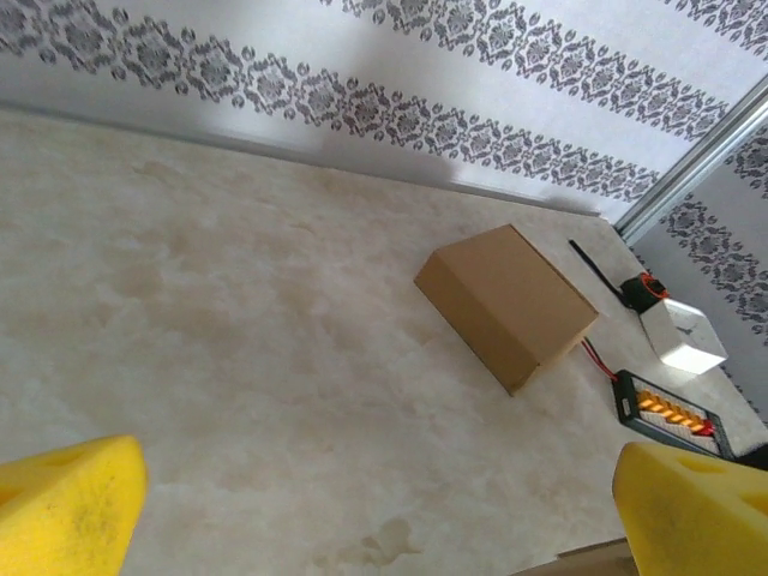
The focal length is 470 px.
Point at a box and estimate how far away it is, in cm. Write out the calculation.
Location: (497, 291)
Endpoints: (458, 242), (558, 358)
Size in pixels = √((558 - 458)² + (358 - 242)²) = 153 px
True size ≈ 15.4 cm
Distance from the camera = focal length · true size / size in pixels = 470 · 15.4 / 153 = 47.3 cm
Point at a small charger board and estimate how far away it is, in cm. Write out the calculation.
Location: (649, 408)
Endpoints: (613, 392), (730, 448)
Size in pixels = √((730 - 613)² + (448 - 392)²) = 130 px
True size ≈ 14.6 cm
Distance from the camera = focal length · true size / size in pixels = 470 · 14.6 / 130 = 52.8 cm
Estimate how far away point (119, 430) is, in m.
0.30
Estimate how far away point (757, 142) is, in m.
0.72
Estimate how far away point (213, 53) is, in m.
0.48
